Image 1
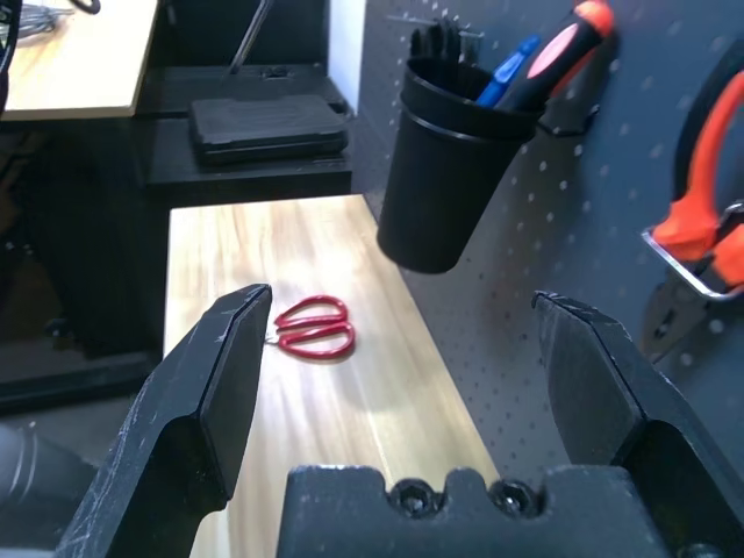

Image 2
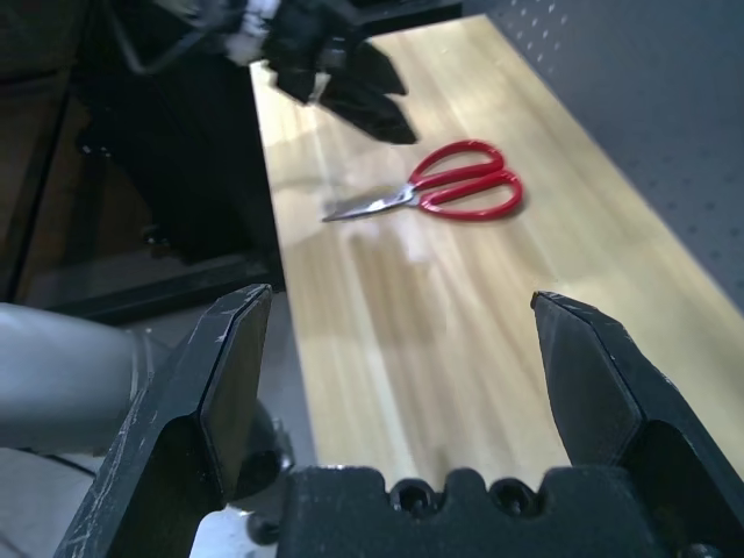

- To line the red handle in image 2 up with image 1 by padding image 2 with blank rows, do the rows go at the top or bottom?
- Top
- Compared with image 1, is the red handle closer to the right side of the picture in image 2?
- Yes
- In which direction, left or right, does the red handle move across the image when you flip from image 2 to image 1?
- Left
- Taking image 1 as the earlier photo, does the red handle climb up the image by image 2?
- Yes
